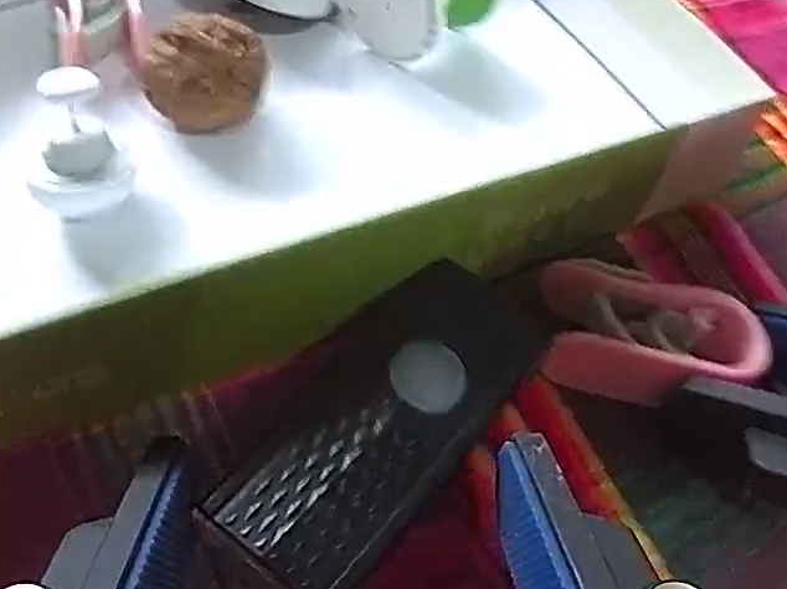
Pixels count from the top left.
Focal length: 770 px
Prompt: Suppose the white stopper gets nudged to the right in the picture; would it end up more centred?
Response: Yes.

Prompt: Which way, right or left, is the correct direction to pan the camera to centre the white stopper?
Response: Left.

